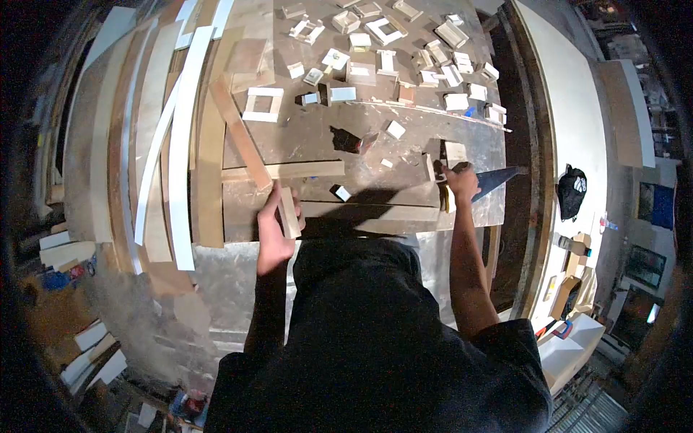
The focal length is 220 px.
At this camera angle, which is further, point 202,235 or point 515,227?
point 515,227

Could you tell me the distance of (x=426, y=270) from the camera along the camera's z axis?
1.541m

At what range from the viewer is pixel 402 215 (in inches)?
26.34

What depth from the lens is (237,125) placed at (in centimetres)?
54.4

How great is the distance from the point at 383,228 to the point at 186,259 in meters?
0.637

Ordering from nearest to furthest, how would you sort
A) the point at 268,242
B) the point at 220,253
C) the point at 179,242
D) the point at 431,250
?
1. the point at 268,242
2. the point at 179,242
3. the point at 220,253
4. the point at 431,250

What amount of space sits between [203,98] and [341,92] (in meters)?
0.445

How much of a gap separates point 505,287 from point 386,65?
172.2cm

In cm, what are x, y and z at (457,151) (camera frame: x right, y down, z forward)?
(32.0, -19.2, 59.9)

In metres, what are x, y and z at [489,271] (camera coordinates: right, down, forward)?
(1.039, 0.420, 1.414)

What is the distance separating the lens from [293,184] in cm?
62.0

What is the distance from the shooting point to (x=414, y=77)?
60.4 cm

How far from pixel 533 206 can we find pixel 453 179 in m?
0.822

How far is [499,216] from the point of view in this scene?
2.342 feet

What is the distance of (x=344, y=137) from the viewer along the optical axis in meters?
0.619

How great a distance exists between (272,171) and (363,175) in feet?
0.863

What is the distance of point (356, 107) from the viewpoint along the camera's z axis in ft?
1.998

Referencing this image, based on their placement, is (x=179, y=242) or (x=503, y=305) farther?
(x=503, y=305)

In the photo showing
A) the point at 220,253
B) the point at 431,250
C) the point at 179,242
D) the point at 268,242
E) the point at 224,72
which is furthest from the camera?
the point at 431,250

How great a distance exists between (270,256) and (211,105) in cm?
52.5

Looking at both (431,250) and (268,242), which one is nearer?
(268,242)

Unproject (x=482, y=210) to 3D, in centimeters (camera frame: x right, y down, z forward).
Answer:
(46.9, -2.0, 70.1)

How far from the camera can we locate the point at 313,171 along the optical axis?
0.621 m
